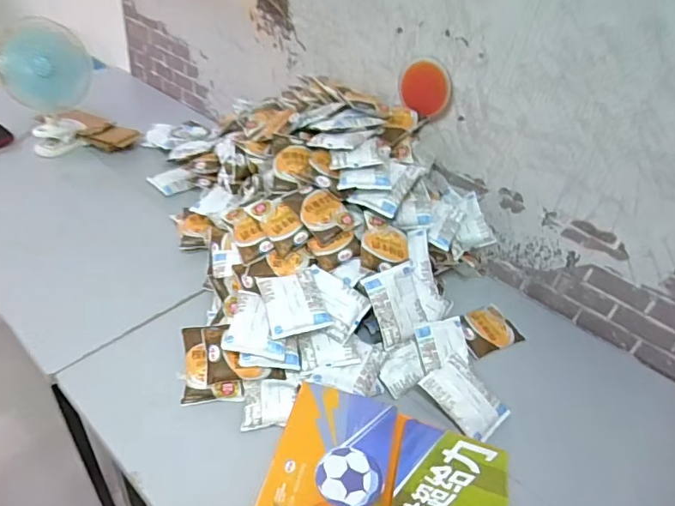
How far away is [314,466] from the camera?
0.57m

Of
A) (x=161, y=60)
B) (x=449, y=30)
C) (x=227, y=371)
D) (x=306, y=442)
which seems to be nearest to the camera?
(x=306, y=442)

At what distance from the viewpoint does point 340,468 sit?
576mm

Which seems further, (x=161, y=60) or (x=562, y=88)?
(x=161, y=60)

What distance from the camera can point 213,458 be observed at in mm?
759

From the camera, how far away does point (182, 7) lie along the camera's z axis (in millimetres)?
1381

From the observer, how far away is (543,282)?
1.00 metres

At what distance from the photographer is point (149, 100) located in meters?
1.60

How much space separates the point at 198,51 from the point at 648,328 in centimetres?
132.9

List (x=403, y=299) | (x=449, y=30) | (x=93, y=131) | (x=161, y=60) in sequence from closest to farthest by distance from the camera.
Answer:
(x=403, y=299) → (x=449, y=30) → (x=93, y=131) → (x=161, y=60)

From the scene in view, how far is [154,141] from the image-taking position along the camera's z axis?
1.32 meters

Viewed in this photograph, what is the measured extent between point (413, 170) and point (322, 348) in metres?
0.38

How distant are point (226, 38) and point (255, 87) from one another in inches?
6.50

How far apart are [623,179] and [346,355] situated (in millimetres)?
553

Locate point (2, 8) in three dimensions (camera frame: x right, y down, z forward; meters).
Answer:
(-1.500, -1.095, 2.053)

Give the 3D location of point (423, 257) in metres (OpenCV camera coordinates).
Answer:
(0.156, 0.009, 0.894)

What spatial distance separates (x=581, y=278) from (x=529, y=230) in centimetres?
13.0

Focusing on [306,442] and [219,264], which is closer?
[306,442]

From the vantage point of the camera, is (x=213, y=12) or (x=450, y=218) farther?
(x=213, y=12)

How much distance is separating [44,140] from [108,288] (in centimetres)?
43.5

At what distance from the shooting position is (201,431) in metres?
0.77

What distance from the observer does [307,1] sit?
110.3cm

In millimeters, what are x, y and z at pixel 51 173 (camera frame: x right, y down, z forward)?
(-703, -195, 1138)
